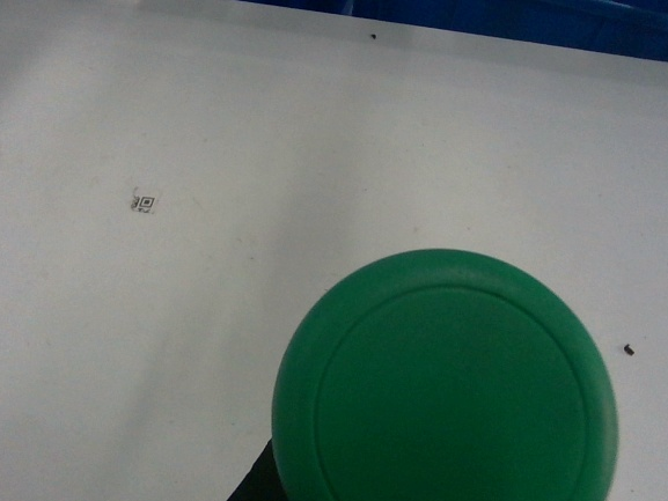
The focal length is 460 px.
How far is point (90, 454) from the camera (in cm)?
21.3
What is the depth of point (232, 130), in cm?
32.0
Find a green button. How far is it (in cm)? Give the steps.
Pixel: (443, 410)
Opposite edges: (274, 402), (613, 402)
Span in pixels = 613 - 274 = 339 px
Actual span: about 4.6 cm
Distance from the camera = focal length * actual span / span in pixels = 460 * 4.6 / 339 = 6.2 cm
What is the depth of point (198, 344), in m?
0.242
